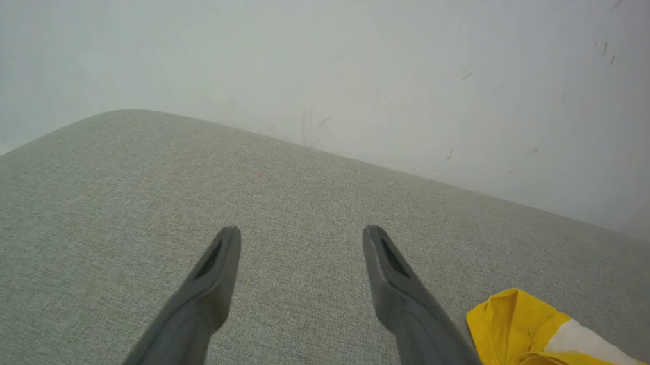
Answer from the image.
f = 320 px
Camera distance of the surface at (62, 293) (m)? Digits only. 0.193
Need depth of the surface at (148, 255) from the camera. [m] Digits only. 0.228
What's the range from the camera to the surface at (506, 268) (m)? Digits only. 0.287
